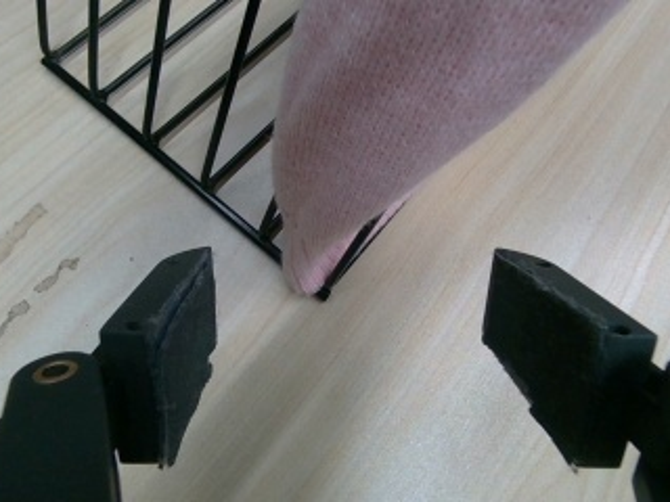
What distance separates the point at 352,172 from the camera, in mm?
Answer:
103 millimeters
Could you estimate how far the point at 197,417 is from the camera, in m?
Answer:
0.157 meters
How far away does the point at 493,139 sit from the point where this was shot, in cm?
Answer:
20.9 centimeters
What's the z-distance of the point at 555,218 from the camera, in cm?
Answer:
19.9 centimeters
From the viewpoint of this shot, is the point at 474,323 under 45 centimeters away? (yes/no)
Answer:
yes
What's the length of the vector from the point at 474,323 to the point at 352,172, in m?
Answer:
0.103 meters
